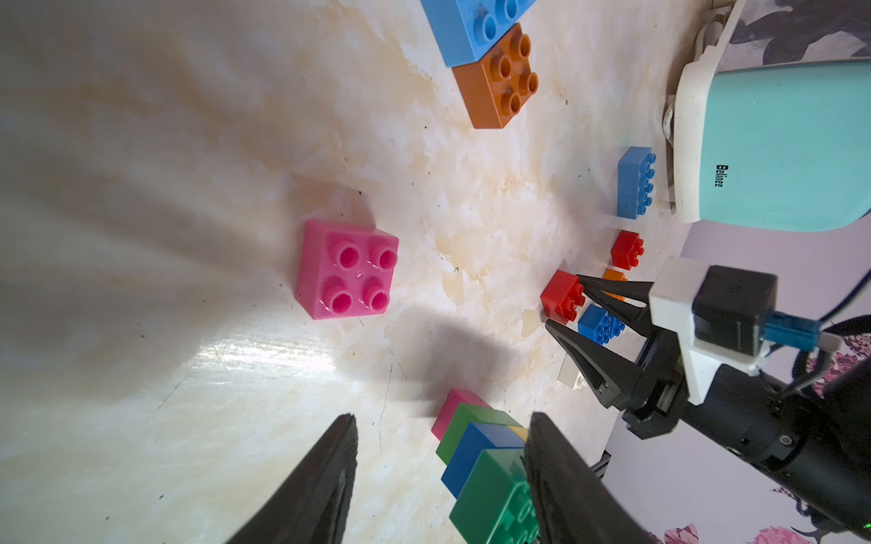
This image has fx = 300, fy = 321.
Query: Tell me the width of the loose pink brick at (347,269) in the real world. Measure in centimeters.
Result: 3.6
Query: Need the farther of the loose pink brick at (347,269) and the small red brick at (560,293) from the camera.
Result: small red brick
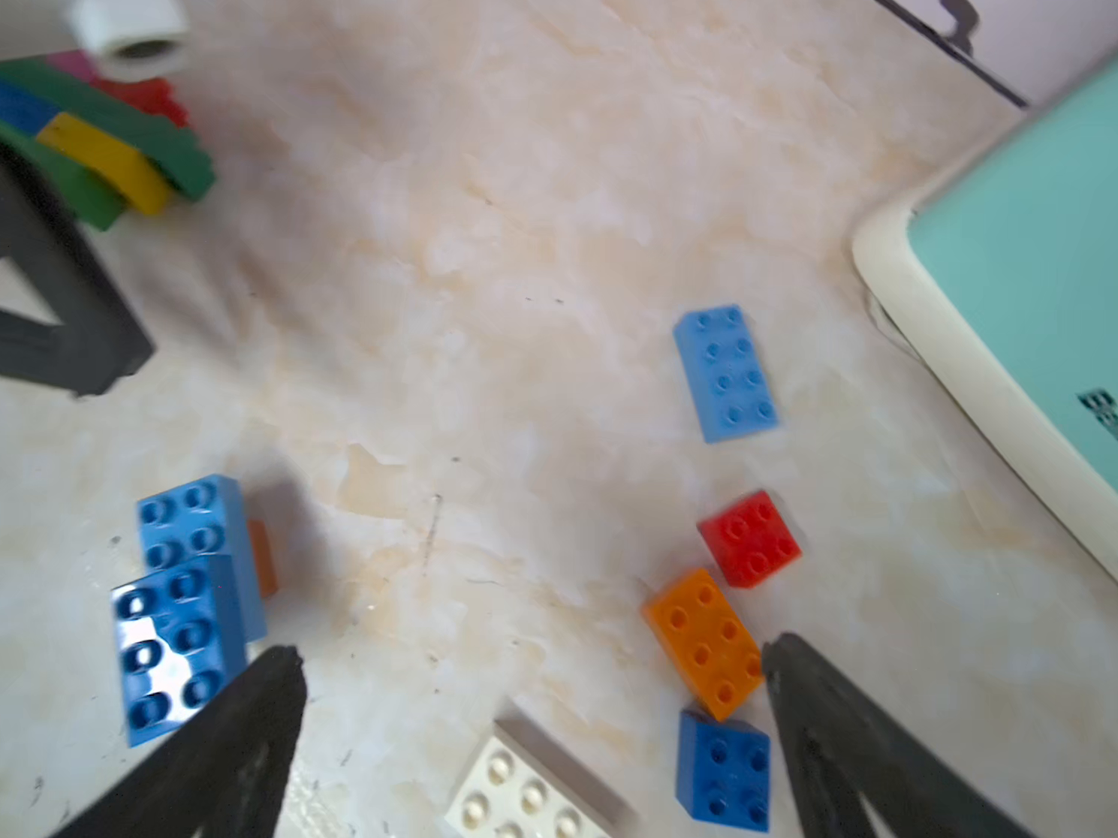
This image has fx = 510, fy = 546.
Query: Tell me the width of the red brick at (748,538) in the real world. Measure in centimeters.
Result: 3.8
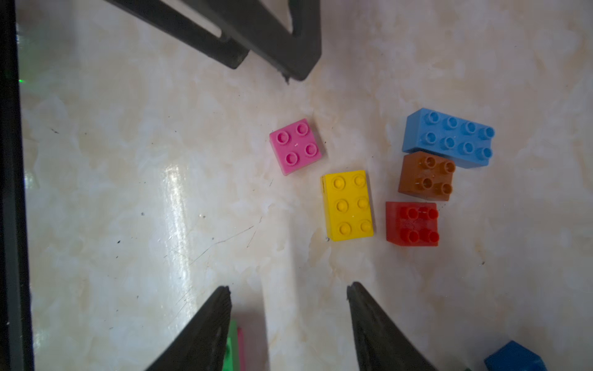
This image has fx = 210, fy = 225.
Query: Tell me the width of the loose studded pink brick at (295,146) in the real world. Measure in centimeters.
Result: 3.4
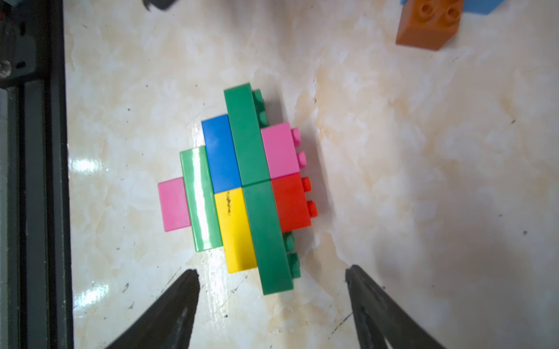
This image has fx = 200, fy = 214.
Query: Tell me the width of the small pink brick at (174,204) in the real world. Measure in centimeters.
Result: 1.9
